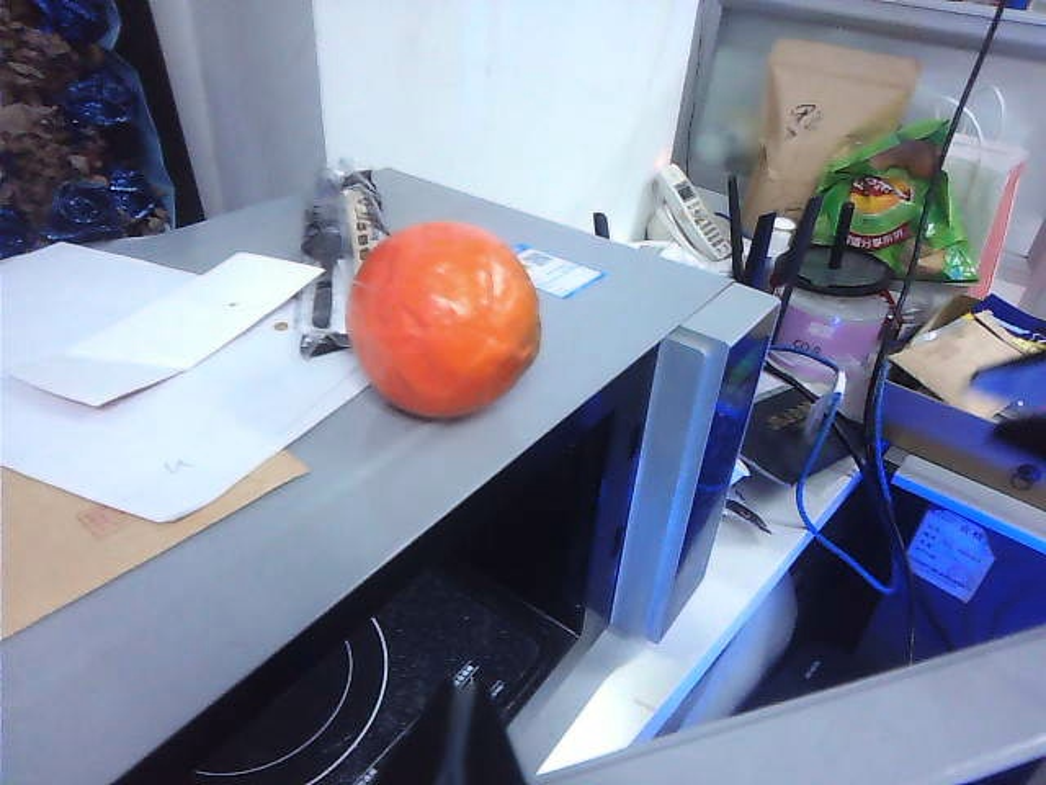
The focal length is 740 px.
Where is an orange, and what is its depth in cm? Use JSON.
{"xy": [445, 326], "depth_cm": 26.5}
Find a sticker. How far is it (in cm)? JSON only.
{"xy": [950, 551], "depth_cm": 73.7}
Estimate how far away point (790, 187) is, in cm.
102.6
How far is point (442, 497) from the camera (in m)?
0.27
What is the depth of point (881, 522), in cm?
75.1
